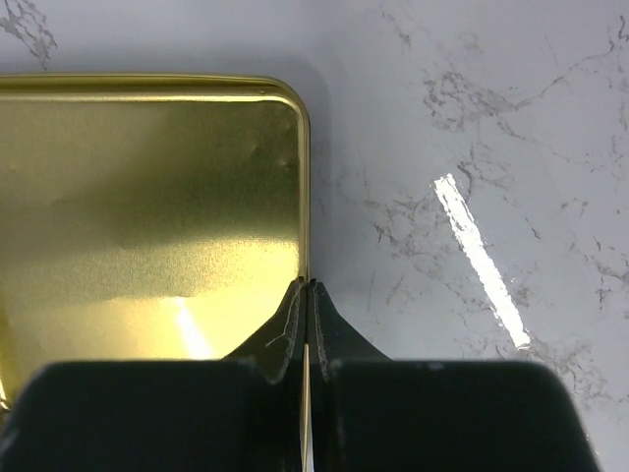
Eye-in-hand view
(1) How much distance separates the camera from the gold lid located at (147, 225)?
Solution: About 15.8 centimetres.
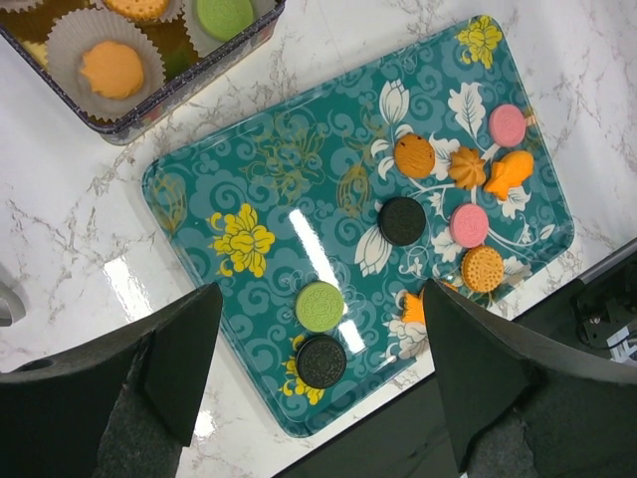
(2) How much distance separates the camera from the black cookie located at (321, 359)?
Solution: About 34.1 centimetres.
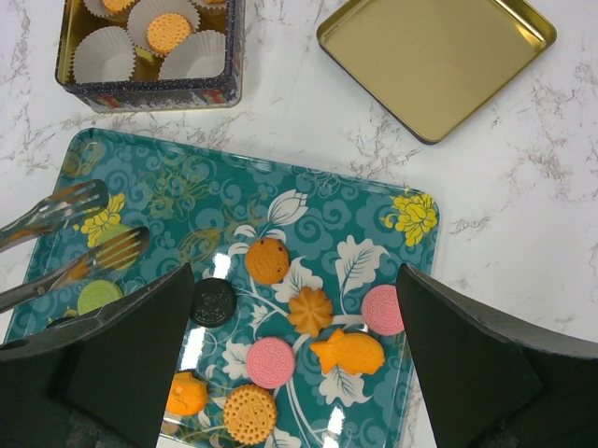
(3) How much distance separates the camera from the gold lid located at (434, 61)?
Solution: About 36.9 centimetres.
